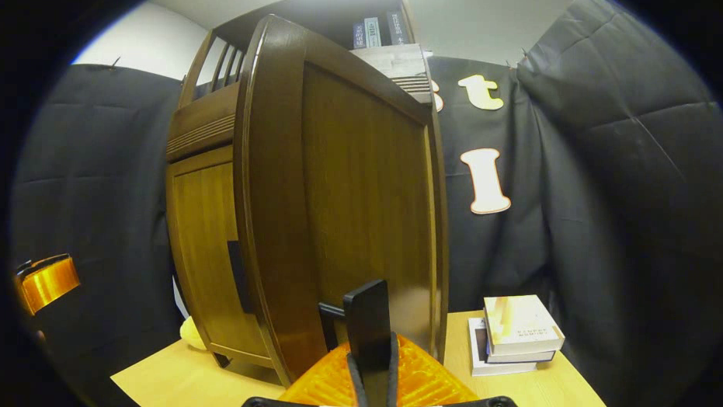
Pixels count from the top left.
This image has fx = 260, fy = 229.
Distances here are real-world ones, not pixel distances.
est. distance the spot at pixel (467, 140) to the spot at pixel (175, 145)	104.7 centimetres.
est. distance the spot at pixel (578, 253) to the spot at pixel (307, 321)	90.7 centimetres.
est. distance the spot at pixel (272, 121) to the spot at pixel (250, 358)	53.7 centimetres.
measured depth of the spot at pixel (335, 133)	17.1 centimetres.
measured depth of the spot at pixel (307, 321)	13.1 centimetres.
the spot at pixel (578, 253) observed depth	59.9 centimetres.
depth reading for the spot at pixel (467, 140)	99.5 centimetres.
